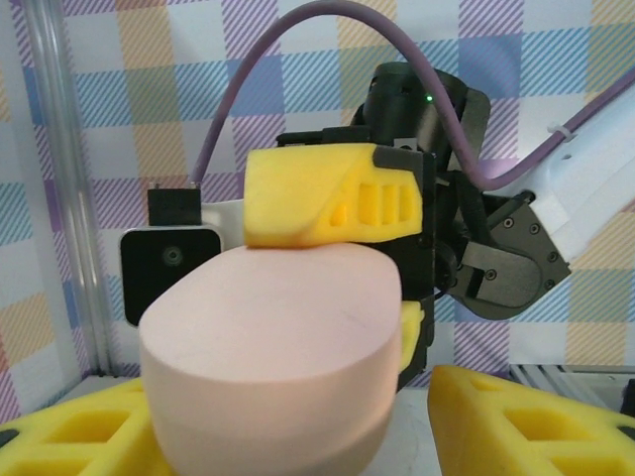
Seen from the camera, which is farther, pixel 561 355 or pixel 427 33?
pixel 561 355

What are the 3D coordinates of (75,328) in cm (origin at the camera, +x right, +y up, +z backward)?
(-43.7, -16.3, -70.2)

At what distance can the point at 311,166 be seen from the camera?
94 mm

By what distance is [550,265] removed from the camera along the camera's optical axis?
0.23 meters

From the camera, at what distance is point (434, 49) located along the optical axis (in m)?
0.58

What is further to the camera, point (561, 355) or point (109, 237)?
point (109, 237)

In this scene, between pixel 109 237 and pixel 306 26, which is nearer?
pixel 306 26

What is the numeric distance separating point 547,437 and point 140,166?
0.71m

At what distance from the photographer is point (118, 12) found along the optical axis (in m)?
0.62

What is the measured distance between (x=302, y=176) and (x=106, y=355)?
78.8cm

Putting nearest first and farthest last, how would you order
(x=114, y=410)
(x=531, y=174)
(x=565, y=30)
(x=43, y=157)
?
(x=114, y=410), (x=531, y=174), (x=565, y=30), (x=43, y=157)

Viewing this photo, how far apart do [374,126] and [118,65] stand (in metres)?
0.60

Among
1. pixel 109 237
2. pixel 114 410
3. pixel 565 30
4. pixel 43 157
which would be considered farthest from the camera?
pixel 109 237

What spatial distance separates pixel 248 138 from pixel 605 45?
21.05 inches

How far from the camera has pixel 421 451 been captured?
18.78 inches

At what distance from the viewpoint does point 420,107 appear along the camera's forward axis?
212 millimetres

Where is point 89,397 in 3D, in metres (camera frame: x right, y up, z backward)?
(-0.041, -0.029, -0.069)

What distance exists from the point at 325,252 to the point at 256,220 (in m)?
0.02

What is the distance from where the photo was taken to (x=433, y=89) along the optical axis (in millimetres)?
203

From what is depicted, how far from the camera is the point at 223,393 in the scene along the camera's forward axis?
50 mm

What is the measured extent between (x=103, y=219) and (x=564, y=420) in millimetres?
769

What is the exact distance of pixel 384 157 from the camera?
0.10 meters

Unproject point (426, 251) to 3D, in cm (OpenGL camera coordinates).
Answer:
(4.1, -0.5, -14.9)
